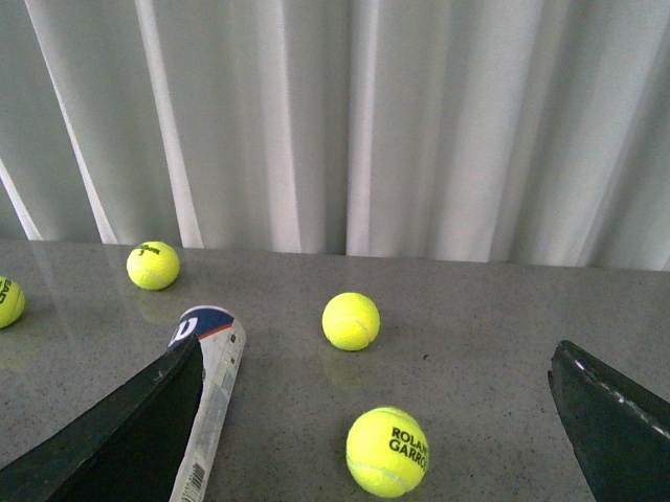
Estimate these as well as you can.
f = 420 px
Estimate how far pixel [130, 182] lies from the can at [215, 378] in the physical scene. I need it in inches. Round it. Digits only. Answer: 18
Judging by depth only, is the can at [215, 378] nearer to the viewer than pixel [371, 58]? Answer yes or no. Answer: Yes
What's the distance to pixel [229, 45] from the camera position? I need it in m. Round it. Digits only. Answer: 0.57
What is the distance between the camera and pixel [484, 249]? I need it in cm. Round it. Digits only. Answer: 68
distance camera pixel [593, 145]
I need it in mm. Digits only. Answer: 581
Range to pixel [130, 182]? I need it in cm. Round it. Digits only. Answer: 68
